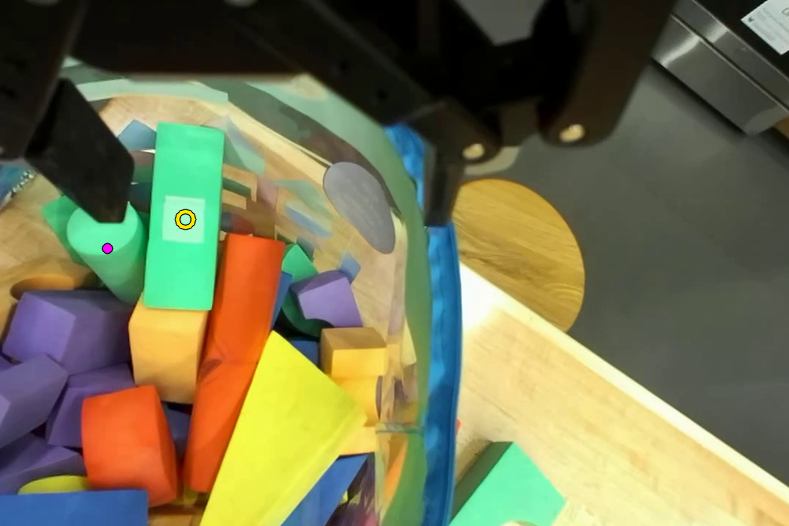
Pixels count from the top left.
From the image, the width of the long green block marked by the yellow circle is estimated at 3.7 cm.
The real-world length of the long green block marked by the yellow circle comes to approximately 10.4 cm.
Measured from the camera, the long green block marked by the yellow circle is 30.3 cm away.
